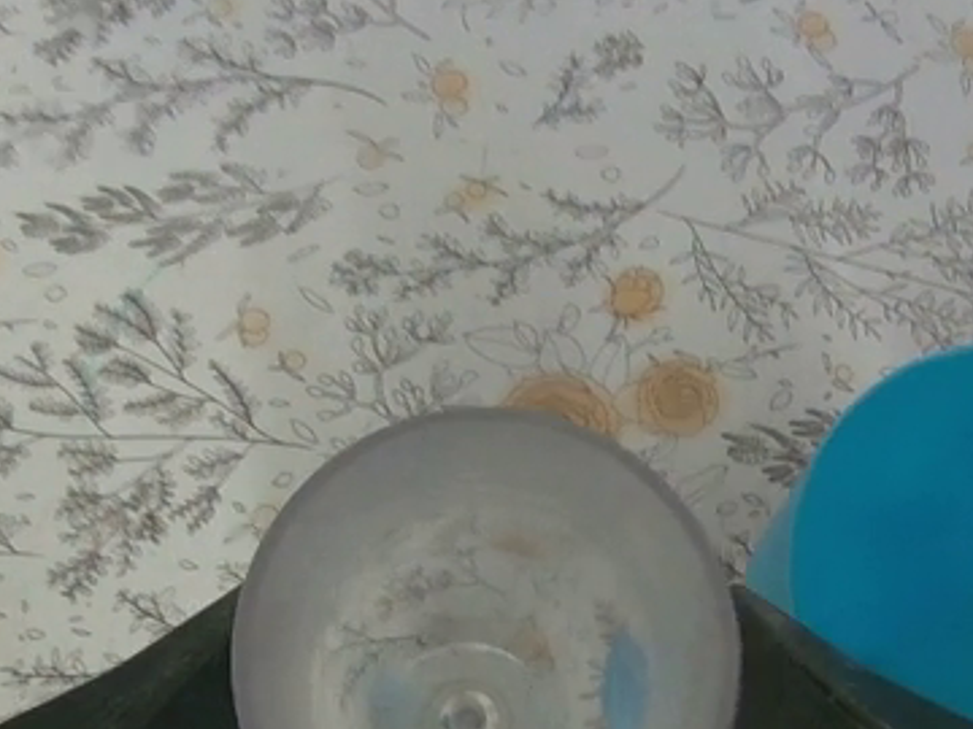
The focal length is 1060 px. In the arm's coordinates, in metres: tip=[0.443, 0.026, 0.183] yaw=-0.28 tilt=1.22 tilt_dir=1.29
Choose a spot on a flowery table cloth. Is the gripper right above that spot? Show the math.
Flowery table cloth: pixel (104, 214)
Where the gripper would land: (490, 613)
Offset right in the image ~ -0.138 m
Offset up in the image ~ 0.179 m
Image right, in the arm's axes = (cos(yaw), sin(yaw)) = (cos(-0.28), sin(-0.28)) = (0.961, -0.276)
Image up, in the arm's axes = (-sin(yaw), cos(yaw)) = (0.276, 0.961)
Move = offset right * image right + offset up * image up = -0.138 * (0.961, -0.276) + 0.179 * (0.276, 0.961) = (-0.083, 0.210) m
Goal = tip + move = (0.443, 0.026) + (-0.083, 0.210) = (0.360, 0.236) m
Distance to move = sqrt((-0.083)**2 + 0.210**2) = 0.226 m
Lined up (within 0.02 m)? 0.226 >= 0.02, so no
